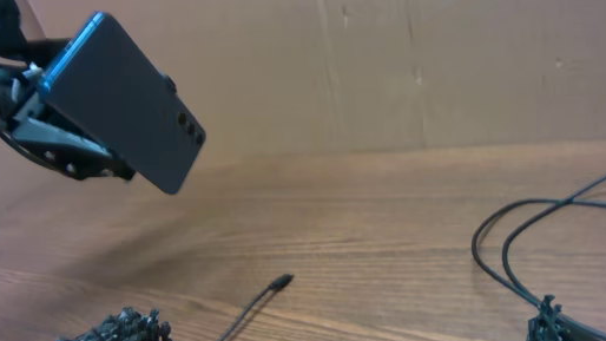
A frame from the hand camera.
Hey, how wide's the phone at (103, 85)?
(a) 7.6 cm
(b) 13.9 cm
(a) 7.6 cm

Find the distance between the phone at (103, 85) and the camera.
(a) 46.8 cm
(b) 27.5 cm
(b) 27.5 cm

